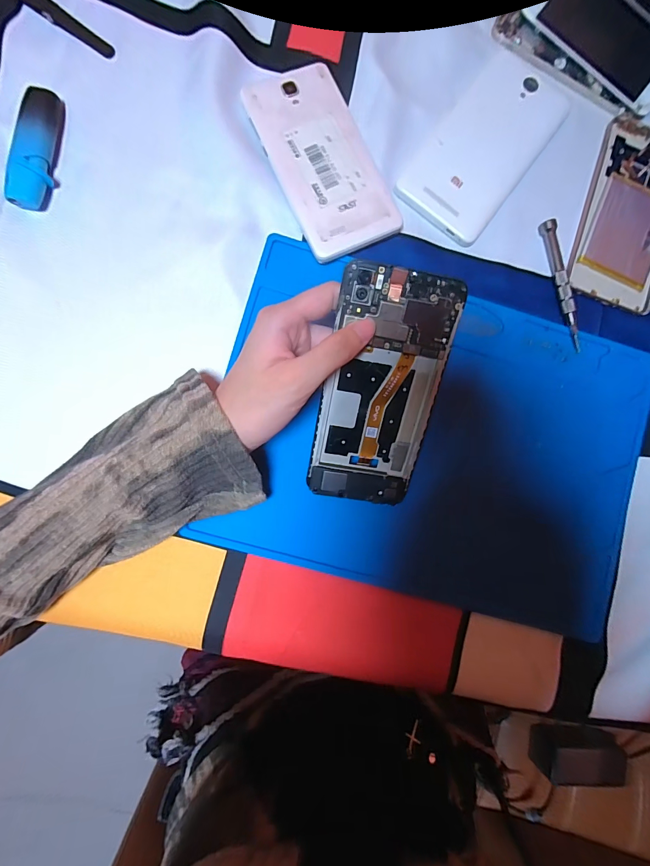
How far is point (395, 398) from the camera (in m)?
0.224
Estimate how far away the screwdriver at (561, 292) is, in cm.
28.2
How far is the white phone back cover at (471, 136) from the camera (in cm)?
28.3
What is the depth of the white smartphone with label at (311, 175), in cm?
26.7
